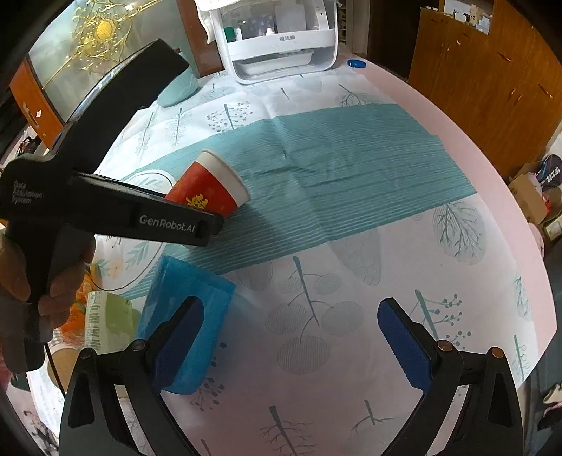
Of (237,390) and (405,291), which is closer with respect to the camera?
(237,390)

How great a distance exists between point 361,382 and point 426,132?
394mm

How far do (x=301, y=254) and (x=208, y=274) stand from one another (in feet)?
0.317

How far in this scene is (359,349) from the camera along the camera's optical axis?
0.174 meters

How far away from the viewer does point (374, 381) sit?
15.9cm

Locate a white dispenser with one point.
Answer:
[278,39]

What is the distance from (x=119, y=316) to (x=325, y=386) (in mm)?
222

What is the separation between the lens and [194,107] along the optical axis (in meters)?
0.369

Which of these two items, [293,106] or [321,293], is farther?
[293,106]

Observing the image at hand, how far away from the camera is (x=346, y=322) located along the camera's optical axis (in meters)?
0.186

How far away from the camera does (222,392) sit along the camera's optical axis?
0.162m

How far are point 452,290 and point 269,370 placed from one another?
8.22 inches

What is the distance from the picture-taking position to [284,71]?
41.1cm

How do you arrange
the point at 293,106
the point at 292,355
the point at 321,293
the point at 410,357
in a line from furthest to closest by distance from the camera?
the point at 293,106, the point at 321,293, the point at 292,355, the point at 410,357

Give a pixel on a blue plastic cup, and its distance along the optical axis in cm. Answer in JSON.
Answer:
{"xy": [212, 313], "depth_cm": 15.6}

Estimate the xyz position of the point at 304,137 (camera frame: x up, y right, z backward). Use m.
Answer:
(0.152, 0.021, -0.291)

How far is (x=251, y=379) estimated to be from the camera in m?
0.168

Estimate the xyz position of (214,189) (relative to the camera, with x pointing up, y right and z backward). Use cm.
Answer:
(4.8, -7.1, -19.2)

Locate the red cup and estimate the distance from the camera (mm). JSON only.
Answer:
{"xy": [211, 188], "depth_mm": 190}

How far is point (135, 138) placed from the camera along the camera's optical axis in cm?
35.2
